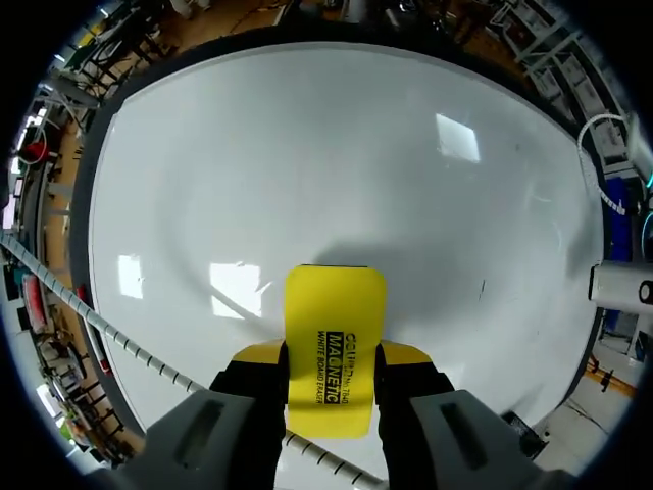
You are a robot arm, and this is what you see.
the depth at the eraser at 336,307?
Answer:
Roughly 9.8 cm from the viewpoint.
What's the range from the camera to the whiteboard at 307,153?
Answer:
Close to 14.5 cm.
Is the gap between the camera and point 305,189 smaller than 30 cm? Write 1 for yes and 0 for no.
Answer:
1
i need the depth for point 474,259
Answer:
Close to 14.9 cm.
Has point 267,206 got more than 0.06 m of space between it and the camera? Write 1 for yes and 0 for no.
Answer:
1
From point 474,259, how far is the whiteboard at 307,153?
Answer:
I get 15.6 cm.
